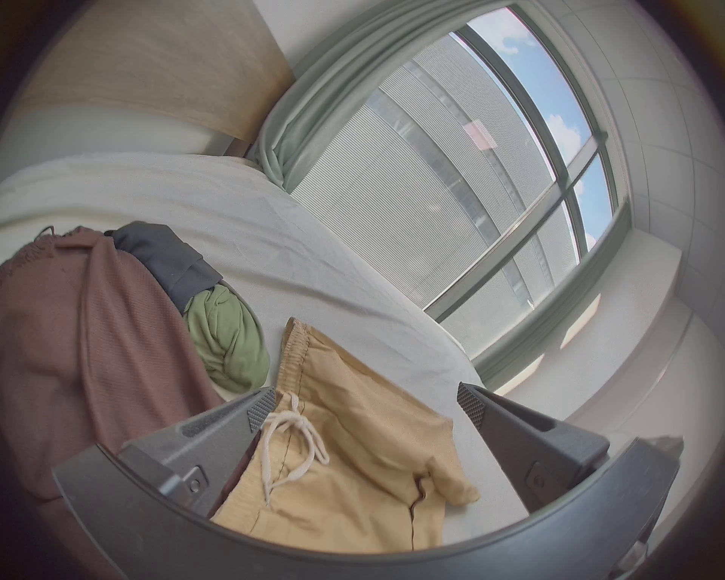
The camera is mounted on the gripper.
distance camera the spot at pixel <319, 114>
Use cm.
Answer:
71.2 centimetres
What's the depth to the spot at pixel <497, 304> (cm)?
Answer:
141.4 centimetres
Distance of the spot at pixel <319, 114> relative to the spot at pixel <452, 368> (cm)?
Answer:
135.1 centimetres
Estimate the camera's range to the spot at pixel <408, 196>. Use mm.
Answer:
1105 millimetres
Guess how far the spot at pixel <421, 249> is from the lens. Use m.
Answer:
1.274 metres
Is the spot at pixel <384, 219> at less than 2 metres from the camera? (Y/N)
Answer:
Y
